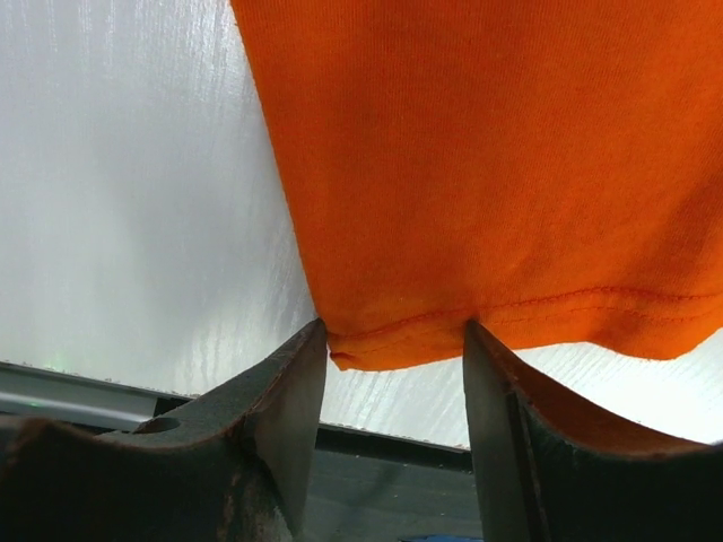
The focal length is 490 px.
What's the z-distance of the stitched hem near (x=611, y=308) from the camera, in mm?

135 millimetres

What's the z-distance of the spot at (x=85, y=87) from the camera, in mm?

109 millimetres

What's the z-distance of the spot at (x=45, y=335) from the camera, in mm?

159 millimetres

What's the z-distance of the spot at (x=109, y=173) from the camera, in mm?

122 millimetres

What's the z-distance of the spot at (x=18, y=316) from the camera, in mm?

154 millimetres

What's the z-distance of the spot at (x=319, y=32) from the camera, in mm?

98 millimetres

